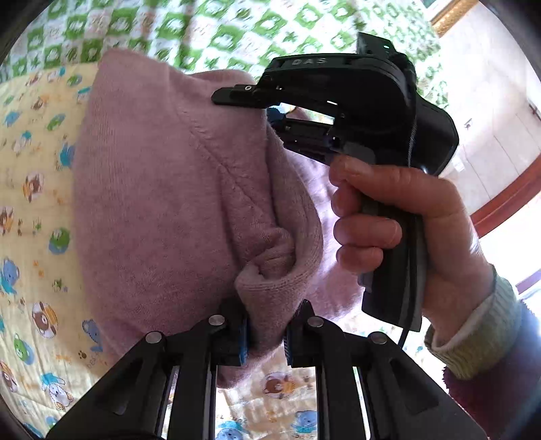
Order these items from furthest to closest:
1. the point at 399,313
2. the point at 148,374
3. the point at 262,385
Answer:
1. the point at 262,385
2. the point at 399,313
3. the point at 148,374

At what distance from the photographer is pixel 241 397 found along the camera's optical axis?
14.9cm

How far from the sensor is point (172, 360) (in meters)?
0.061

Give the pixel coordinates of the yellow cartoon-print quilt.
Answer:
(30,189)

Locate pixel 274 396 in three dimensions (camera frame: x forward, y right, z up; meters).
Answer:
(0.157, 0.007, -0.168)

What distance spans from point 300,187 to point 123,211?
0.099 m

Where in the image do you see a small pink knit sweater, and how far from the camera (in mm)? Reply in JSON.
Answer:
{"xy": [162, 189], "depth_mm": 107}

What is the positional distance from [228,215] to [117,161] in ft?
0.251

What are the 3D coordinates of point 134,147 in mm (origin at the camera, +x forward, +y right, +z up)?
(103, -81, 49)

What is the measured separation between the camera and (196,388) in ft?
0.142

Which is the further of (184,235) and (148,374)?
(184,235)

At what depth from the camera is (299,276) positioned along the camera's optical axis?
0.080 meters

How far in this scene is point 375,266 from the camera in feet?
0.323

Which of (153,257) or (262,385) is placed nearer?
(153,257)

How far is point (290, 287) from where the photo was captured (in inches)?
3.08

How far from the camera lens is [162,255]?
101 millimetres

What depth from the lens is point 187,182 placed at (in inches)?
4.44

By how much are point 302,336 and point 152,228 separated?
0.091m

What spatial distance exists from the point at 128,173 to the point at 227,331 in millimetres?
99
